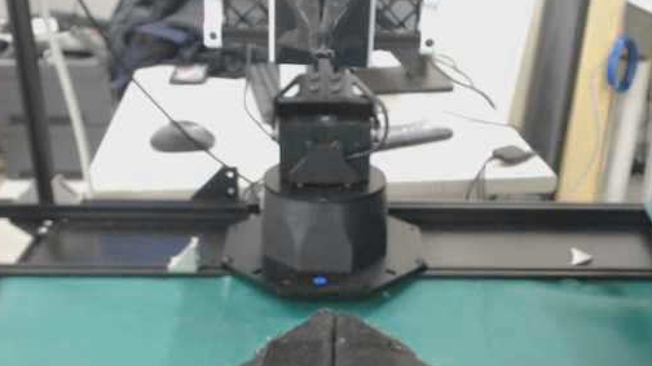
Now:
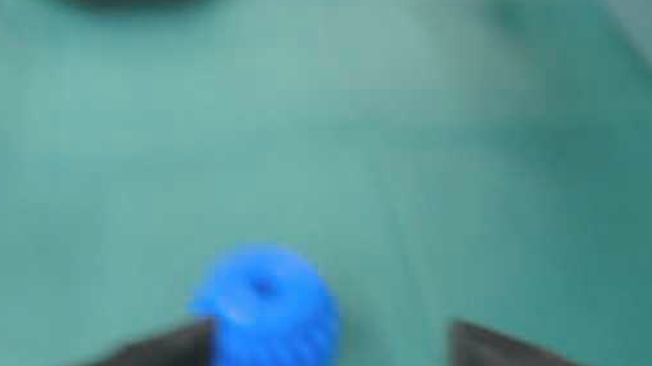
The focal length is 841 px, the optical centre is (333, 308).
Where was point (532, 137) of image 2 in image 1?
out of view
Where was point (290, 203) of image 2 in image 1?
out of view
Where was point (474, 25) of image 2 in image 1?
[611, 338]
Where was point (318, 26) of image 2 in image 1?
[477, 331]
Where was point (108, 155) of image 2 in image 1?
out of view
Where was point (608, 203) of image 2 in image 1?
out of view
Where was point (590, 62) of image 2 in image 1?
out of view
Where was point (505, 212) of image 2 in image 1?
out of view
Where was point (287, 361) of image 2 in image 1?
out of view
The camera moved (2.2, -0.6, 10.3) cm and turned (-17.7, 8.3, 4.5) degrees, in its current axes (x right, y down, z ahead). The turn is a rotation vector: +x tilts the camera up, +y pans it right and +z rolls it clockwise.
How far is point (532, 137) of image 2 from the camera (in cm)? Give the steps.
Same point in image 1: out of view, so can't triangulate
Depth by eye ≈ 53.5 cm
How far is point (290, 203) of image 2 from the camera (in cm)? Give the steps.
Same point in image 1: out of view, so can't triangulate
Depth by eye ≈ 47.9 cm
